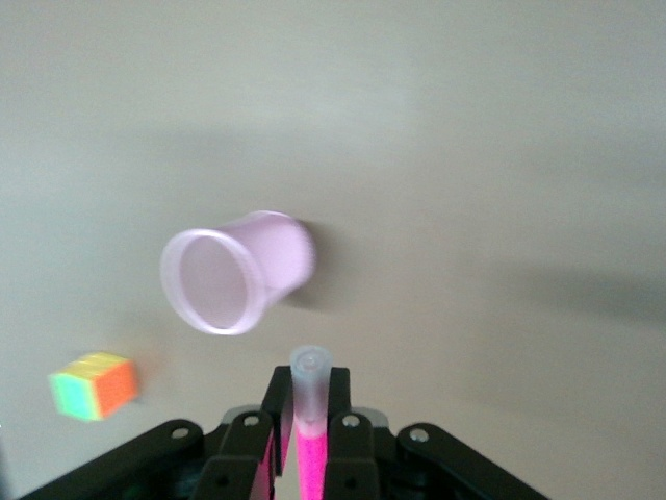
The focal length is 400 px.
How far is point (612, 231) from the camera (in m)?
0.297
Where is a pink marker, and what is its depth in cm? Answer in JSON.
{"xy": [310, 359], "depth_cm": 15.2}
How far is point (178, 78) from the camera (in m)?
0.397
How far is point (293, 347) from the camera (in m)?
0.438
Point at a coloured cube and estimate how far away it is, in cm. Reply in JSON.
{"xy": [96, 384], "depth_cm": 51.3}
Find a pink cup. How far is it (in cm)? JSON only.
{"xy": [225, 273], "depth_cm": 40.1}
